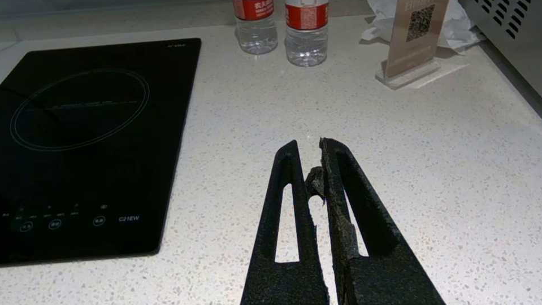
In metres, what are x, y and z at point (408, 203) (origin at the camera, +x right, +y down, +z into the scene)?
(0.142, 0.053, 0.365)

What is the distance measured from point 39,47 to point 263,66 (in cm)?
41.0

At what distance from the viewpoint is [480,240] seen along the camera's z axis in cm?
32.9

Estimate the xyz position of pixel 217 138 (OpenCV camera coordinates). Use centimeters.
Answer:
(-6.6, -1.7, 45.7)

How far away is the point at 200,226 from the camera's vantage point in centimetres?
36.6

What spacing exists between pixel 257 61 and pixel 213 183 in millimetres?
256

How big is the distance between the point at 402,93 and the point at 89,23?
566 millimetres

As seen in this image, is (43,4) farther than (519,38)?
Yes

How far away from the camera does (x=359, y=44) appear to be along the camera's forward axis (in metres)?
0.599

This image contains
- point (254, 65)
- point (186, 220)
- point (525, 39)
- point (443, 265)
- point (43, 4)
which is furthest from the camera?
point (43, 4)

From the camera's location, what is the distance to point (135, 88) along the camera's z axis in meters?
0.544

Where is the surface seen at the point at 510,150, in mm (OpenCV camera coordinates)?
(281, -2, 408)

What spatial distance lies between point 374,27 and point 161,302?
0.515 m

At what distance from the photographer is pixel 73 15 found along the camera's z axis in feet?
2.213

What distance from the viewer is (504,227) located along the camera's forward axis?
33.8 cm

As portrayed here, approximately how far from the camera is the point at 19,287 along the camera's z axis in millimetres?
332

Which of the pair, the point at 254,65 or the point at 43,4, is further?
the point at 43,4

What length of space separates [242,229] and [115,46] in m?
0.447

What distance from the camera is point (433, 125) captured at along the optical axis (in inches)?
17.53

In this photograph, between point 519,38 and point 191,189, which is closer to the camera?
point 191,189

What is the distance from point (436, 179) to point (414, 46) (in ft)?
0.683

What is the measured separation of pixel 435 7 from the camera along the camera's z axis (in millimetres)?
470

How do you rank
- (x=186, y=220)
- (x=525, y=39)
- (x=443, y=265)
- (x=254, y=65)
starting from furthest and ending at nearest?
(x=254, y=65) → (x=525, y=39) → (x=186, y=220) → (x=443, y=265)
